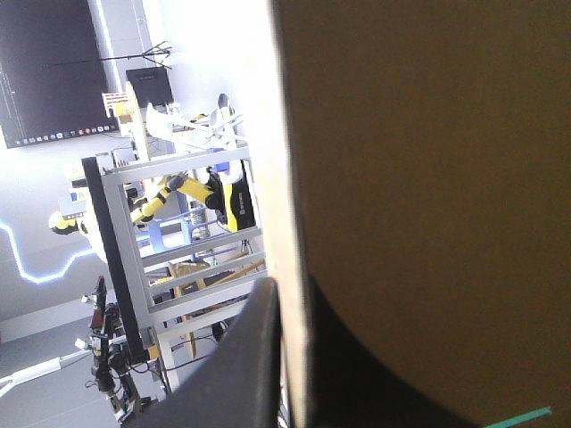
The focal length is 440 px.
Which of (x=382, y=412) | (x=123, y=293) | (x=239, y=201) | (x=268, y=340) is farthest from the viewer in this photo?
(x=239, y=201)

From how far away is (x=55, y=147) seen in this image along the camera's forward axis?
4.741 metres

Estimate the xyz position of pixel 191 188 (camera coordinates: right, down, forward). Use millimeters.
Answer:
(-717, -28, 3492)

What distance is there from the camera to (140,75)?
478.7 centimetres

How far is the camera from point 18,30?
4.533 meters

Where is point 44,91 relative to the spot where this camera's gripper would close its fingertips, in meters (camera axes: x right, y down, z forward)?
(-2.486, -1.087, 4.540)

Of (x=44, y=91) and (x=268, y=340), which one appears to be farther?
(x=44, y=91)

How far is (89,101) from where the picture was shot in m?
4.804

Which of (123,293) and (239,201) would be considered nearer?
(123,293)

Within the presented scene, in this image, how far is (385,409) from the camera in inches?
2.39

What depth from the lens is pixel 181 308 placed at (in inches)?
73.67

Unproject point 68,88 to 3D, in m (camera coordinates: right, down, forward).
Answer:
(-2.269, -1.101, 4.731)

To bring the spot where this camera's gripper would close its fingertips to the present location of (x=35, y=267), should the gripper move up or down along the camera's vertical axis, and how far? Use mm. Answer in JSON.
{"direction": "down", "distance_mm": 786}

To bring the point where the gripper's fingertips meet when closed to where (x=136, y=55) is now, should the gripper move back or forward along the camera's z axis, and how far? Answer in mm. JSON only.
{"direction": "forward", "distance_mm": 4742}

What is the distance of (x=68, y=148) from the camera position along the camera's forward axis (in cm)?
479.4

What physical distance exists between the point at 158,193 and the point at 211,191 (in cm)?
96.3

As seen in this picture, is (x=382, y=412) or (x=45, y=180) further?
(x=45, y=180)

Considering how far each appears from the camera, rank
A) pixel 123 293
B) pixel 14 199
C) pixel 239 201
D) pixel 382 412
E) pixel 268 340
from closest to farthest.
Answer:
pixel 382 412 → pixel 268 340 → pixel 123 293 → pixel 239 201 → pixel 14 199

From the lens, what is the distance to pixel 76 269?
4.933 meters

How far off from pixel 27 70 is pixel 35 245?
1835 millimetres

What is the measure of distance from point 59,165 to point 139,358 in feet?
10.957

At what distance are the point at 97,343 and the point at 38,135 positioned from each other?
10.154ft

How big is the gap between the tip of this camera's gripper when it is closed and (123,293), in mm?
2126

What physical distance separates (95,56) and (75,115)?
0.671 meters

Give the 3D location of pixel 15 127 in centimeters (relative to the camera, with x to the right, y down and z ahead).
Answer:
(-275.1, -66.4, 460.9)

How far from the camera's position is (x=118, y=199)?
202.8cm

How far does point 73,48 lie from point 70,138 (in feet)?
3.117
